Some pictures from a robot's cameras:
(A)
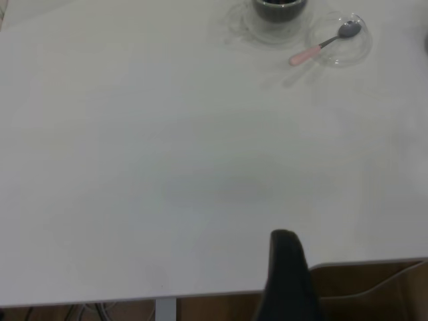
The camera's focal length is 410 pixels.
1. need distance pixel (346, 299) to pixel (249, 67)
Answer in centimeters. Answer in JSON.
{"answer_cm": 82.9}
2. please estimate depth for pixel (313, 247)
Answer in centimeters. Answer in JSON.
{"answer_cm": 46.4}
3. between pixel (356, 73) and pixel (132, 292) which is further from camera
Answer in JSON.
{"answer": "pixel (356, 73)"}
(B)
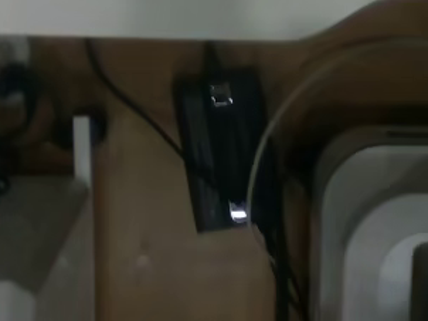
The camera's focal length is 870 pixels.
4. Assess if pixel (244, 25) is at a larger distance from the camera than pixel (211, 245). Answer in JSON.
{"answer": false}
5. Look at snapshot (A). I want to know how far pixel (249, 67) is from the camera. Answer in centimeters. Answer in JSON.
{"answer_cm": 57.7}
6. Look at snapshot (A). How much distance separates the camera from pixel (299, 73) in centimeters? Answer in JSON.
{"answer_cm": 56.5}
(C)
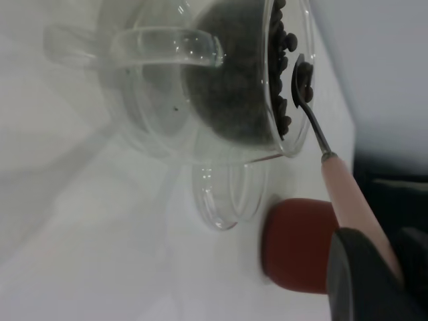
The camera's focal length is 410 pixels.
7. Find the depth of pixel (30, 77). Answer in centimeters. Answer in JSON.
{"answer_cm": 16.6}
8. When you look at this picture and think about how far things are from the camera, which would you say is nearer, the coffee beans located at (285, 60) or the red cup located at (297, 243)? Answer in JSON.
{"answer": "coffee beans"}
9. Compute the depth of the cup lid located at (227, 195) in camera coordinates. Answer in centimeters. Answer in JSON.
{"answer_cm": 33.3}
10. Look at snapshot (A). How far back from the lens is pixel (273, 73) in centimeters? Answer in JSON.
{"answer_cm": 57.0}
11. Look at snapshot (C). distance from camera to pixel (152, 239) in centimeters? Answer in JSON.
{"answer_cm": 24.5}
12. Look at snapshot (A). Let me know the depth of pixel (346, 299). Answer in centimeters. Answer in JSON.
{"answer_cm": 115.0}
